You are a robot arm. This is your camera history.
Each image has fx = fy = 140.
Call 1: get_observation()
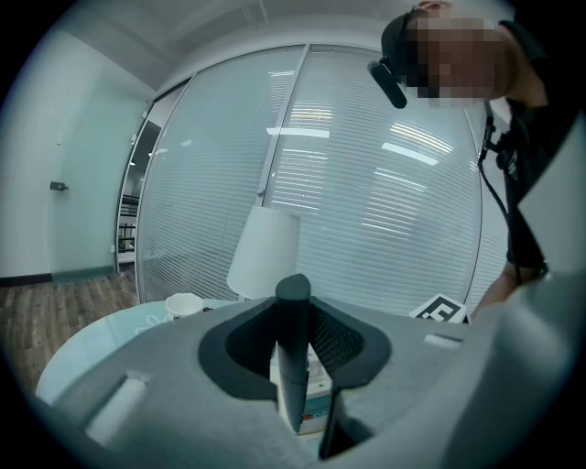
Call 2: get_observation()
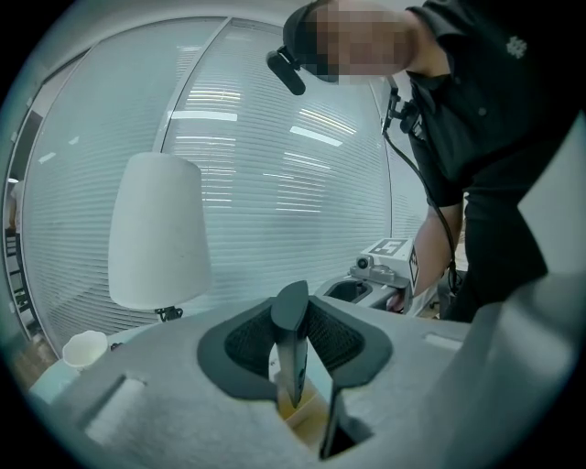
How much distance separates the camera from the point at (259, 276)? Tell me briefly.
It's 45.6cm away.
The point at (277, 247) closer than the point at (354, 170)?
Yes.
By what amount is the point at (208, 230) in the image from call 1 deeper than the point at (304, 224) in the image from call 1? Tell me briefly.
My estimate is 8.4cm.
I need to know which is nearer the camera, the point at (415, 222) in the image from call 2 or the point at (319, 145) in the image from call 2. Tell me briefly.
It's the point at (319, 145) in the image from call 2.
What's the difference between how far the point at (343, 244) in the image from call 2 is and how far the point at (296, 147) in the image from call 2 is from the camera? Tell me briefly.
11.7cm farther.
